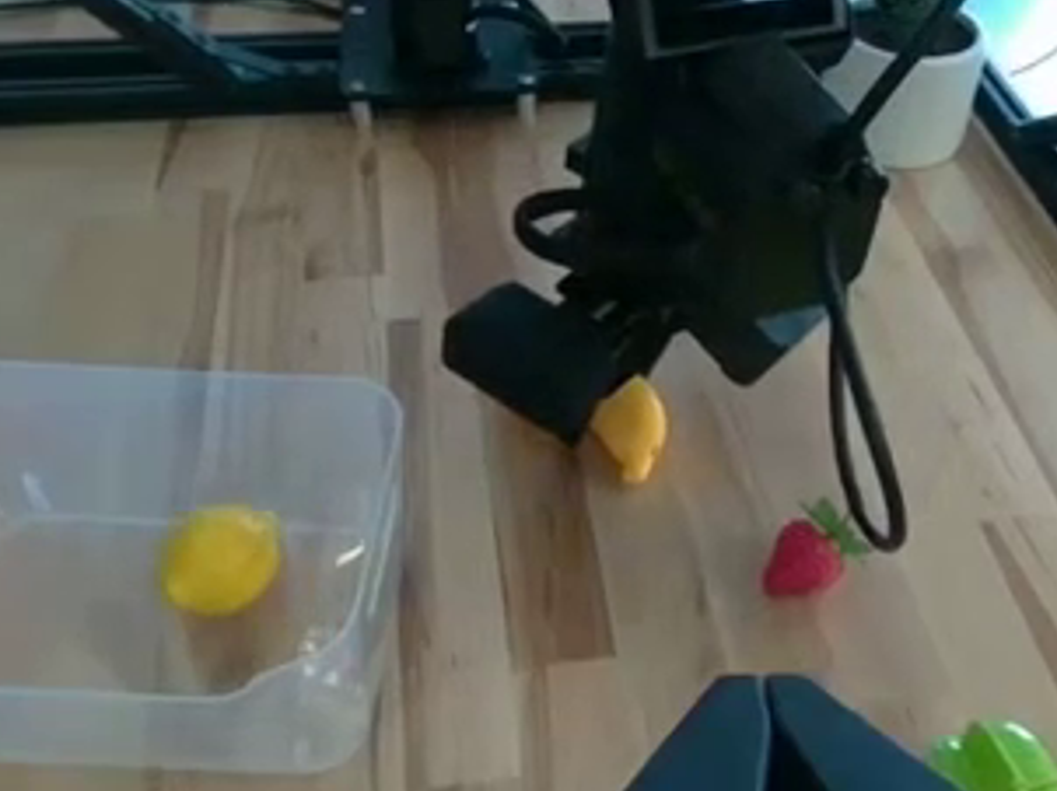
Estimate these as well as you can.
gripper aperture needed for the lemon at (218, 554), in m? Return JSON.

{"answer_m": 0.045}

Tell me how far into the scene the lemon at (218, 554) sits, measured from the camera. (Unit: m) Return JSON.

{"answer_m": 0.450}

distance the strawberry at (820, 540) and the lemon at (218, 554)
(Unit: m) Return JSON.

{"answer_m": 0.246}

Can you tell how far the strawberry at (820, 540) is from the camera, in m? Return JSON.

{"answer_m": 0.486}

